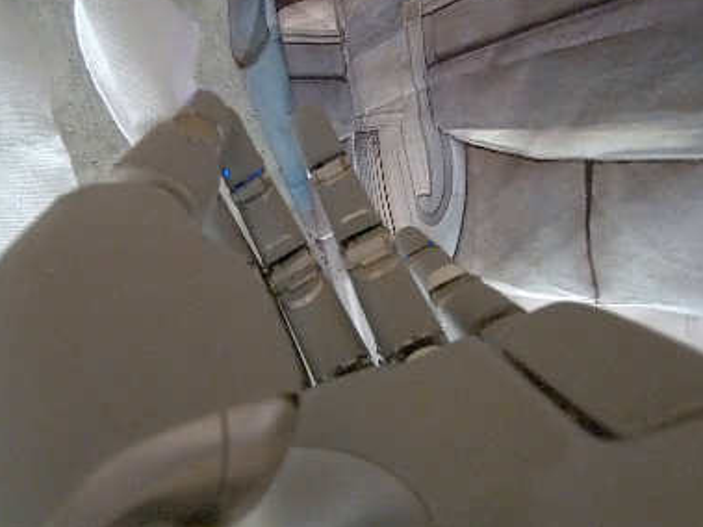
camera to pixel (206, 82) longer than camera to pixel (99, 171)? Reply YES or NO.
YES
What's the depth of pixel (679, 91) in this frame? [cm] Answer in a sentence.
The picture puts pixel (679, 91) at a depth of 36.7 cm.
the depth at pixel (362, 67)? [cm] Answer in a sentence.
Pixel (362, 67) appears at a camera distance of 65.7 cm.
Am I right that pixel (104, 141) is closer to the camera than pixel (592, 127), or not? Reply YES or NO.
NO
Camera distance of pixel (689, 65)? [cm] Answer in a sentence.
The range from the camera to pixel (689, 65) is 35.9 cm.
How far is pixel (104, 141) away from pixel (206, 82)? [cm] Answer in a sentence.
The straight-line distance between pixel (104, 141) and pixel (206, 82) is 21.3 cm.
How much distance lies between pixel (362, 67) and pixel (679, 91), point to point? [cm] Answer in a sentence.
distance from pixel (362, 67) to pixel (679, 91) is roughly 40.5 cm
